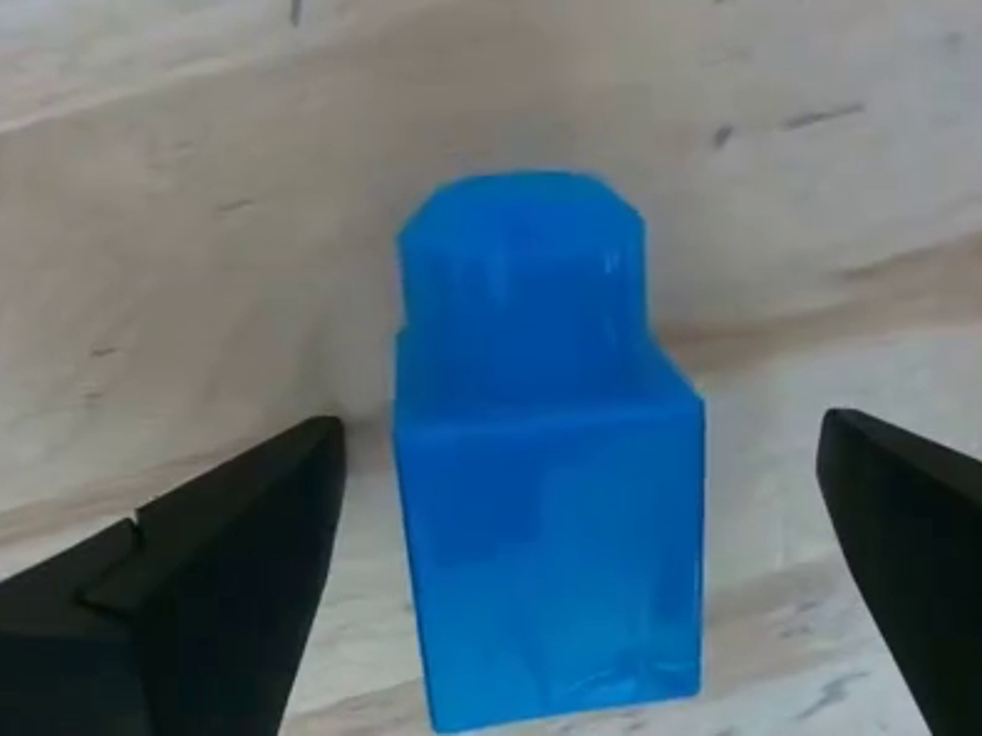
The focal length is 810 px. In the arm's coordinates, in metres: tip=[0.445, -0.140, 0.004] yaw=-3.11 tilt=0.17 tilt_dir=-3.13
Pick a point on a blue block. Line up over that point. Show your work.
Blue block: at (546, 464)
Going straight down, the gripper lands at: (576, 438)
Gap right in the image ≈ -0.010 m
Gap up in the image ≈ 0.009 m, after correcting for the viewing angle (in raw pixels, the point is below the landing spot)
Image right, in the arm's axes = (cos(yaw), sin(yaw)) = (cos(-3.11), sin(-3.11)) = (-1.000, -0.032)
Image up, in the arm's axes = (-sin(yaw), cos(yaw)) = (0.032, -1.000)
Move = gap right × image right + gap up × image up = -0.010 × (-1.000, -0.032) + 0.009 × (0.032, -1.000) = (0.010, -0.009) m
Goal = tip + move = (0.445, -0.140) + (0.010, -0.009) = (0.455, -0.149) m
Distance to move = √(0.010² + (-0.009)²) = 0.013 m
Lined up before the move (within 0.02 m)? 0.013 < 0.02, so yes
